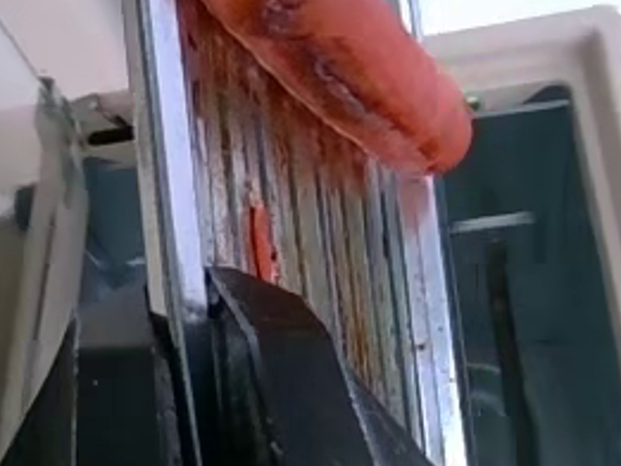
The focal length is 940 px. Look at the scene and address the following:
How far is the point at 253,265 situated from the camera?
127 millimetres

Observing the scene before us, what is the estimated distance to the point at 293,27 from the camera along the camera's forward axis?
0.121 metres

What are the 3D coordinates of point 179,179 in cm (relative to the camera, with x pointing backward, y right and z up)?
(-8.6, -1.2, 0.5)

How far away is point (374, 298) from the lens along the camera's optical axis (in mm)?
175

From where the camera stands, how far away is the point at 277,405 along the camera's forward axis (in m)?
0.069

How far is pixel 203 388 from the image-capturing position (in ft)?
0.258

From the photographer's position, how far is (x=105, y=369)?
0.233 feet

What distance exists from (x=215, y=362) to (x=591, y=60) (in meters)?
0.196

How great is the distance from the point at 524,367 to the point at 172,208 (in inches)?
7.35

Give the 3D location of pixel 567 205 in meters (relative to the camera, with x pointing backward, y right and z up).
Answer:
(-0.253, 0.063, 0.007)

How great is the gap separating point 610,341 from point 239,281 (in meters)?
0.166

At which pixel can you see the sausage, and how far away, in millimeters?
(303, 13), 121 millimeters

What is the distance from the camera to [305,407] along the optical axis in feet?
0.226

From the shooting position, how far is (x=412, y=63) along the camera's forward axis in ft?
0.504
